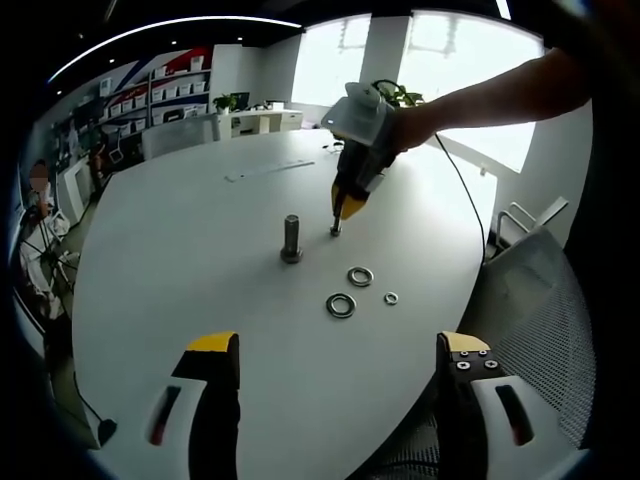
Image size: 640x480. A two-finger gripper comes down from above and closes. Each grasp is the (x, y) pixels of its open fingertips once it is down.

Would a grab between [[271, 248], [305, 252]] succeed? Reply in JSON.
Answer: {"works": false, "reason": "misses"}

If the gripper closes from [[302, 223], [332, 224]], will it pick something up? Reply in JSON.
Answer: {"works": false, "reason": "misses"}

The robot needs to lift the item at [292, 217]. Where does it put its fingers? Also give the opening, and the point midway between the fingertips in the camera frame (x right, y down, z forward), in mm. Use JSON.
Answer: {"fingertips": [[275, 237], [308, 238]], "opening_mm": 46, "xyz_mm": [-53, -9, 284]}

